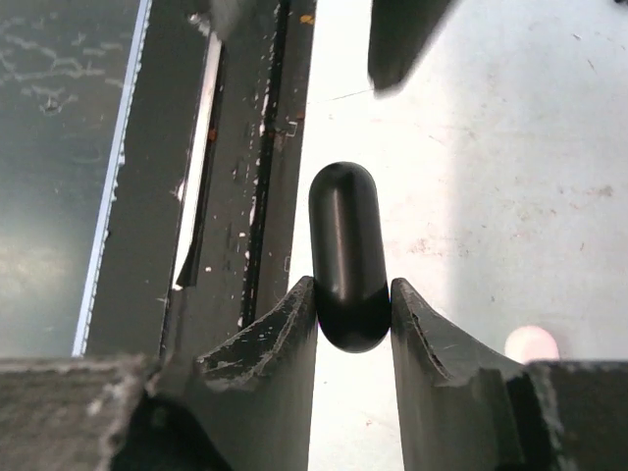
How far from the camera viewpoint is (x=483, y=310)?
12.98 inches

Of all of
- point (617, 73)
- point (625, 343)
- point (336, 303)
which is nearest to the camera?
point (336, 303)

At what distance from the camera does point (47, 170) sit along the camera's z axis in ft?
1.242

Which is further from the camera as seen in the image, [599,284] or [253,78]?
[253,78]

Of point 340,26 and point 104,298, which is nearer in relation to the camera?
point 104,298

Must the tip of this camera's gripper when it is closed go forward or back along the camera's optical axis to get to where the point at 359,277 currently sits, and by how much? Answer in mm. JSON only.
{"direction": "back", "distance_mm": 20}

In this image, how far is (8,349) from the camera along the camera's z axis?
13.77 inches

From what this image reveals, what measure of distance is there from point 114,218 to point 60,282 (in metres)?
0.065

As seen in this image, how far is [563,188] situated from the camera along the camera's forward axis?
0.344m

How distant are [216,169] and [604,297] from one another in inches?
13.46

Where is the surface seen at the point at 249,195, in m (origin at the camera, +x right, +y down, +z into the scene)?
(-0.053, -0.033, 0.363)

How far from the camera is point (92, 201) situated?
370mm

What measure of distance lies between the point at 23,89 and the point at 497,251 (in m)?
0.435

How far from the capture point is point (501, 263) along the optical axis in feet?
1.102

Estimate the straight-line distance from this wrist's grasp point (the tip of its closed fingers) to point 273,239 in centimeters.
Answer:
21.5

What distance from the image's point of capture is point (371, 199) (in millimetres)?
143

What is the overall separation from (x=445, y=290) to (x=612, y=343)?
141mm

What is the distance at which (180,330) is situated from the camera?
343 mm

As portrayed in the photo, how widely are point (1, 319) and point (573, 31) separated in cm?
55.4

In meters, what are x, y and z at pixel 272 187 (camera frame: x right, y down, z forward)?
(-0.035, -0.041, 0.367)

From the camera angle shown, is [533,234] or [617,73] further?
[617,73]

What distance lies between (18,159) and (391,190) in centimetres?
31.9

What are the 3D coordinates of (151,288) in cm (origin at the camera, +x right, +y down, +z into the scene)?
(-12.8, 4.3, 35.0)

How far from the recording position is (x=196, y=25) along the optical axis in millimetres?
397

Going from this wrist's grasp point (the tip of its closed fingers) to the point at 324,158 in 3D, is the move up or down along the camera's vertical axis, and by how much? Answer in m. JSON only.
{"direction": "up", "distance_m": 0.085}

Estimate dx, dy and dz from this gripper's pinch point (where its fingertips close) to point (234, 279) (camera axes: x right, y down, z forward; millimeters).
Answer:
(-78, 17, 200)

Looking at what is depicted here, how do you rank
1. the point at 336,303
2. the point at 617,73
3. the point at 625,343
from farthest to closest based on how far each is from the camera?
the point at 617,73, the point at 625,343, the point at 336,303
